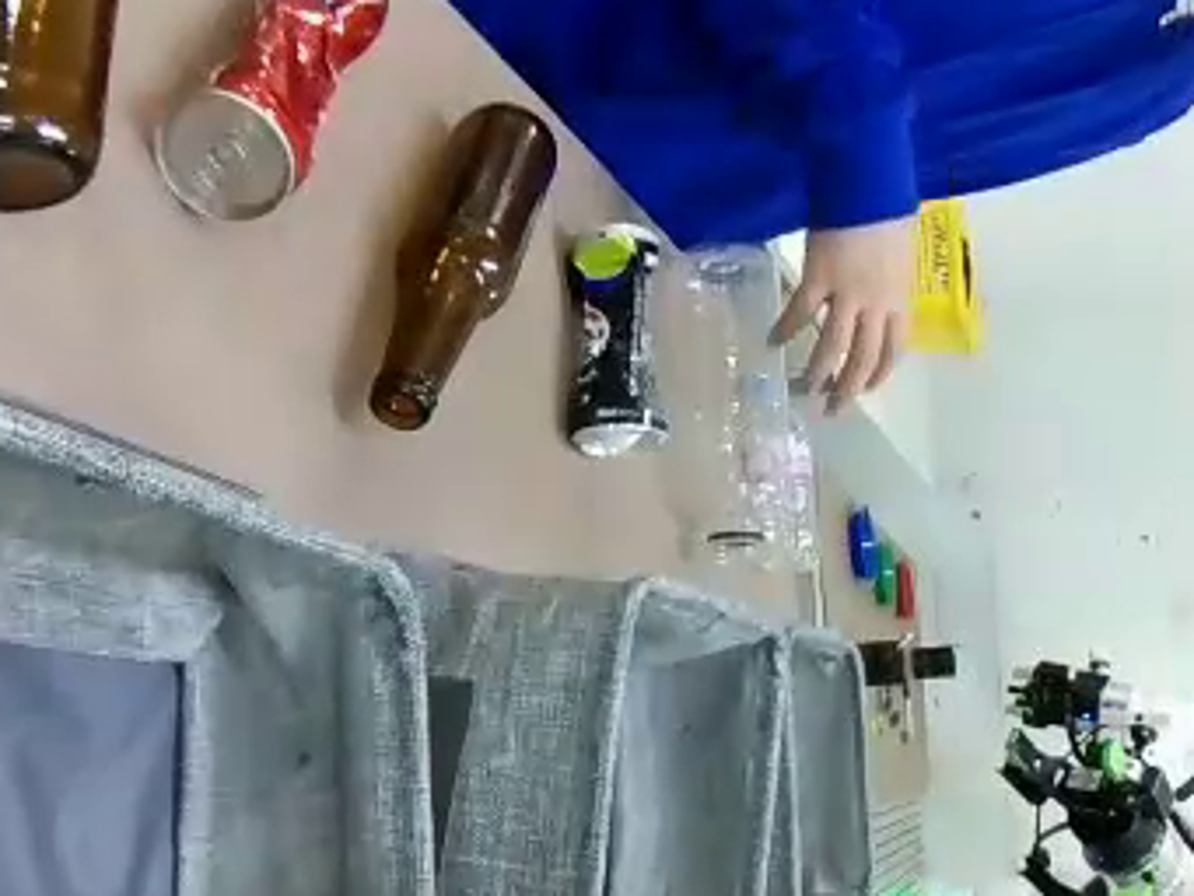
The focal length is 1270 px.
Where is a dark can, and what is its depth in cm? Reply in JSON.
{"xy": [618, 418], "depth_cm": 70.8}
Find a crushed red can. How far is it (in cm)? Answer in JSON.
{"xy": [236, 145], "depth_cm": 39.9}
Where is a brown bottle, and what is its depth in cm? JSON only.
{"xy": [463, 250], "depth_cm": 52.9}
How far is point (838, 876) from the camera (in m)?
1.07
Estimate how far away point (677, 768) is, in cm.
72.5
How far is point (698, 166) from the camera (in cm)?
90.6
